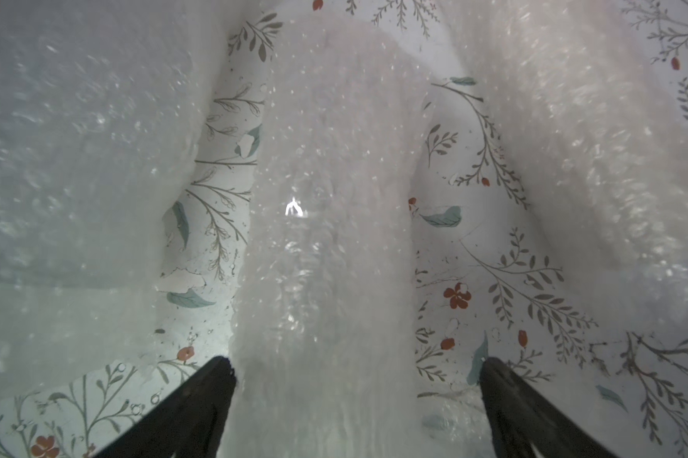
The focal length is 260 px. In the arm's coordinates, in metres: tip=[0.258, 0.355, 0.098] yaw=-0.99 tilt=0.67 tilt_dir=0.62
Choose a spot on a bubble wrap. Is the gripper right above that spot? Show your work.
Bubble wrap: pixel (625, 196)
Spot straight below the gripper: (361, 335)
Gap right in the image ≈ 0.129 m
Gap up in the image ≈ 0.069 m
Image right, in the arm's axes = (cos(yaw), sin(yaw)) = (cos(-0.99), sin(-0.99)) = (0.549, -0.836)
Image up, in the arm's axes = (-sin(yaw), cos(yaw)) = (0.836, 0.549)
Move = gap right × image right + gap up × image up = 0.129 × (0.549, -0.836) + 0.069 × (0.836, 0.549) = (0.129, -0.070) m
Target = tip + move = (0.258, 0.355) + (0.129, -0.070) = (0.387, 0.285) m
Distance to move = √(0.129² + (-0.070)²) = 0.147 m
Lined up (within 0.02 m)? 0.147 ≥ 0.02, so no
